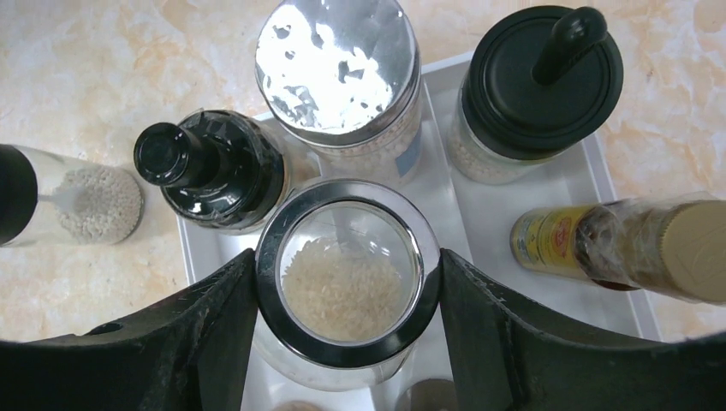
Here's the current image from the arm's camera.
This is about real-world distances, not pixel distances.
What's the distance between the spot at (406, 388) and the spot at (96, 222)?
They're about 0.25 meters apart.
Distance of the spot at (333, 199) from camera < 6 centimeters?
no
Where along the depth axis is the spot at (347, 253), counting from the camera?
Around 0.14 meters.
